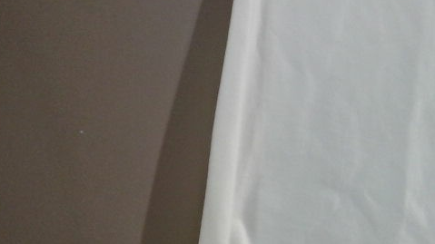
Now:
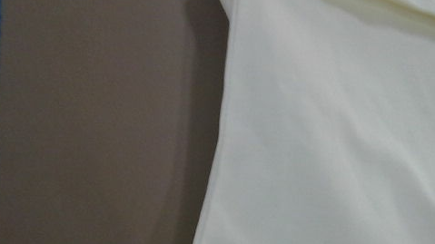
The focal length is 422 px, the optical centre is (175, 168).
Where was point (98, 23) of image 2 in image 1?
out of view
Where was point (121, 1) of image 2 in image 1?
out of view
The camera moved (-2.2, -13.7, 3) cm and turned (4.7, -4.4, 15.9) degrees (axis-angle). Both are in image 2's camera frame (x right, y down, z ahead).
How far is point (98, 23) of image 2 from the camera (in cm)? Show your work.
In image 1: out of view, so can't triangulate
Depth ≈ 23.4 cm
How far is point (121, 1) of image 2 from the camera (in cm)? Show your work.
In image 1: out of view, so can't triangulate
Depth ≈ 23.8 cm
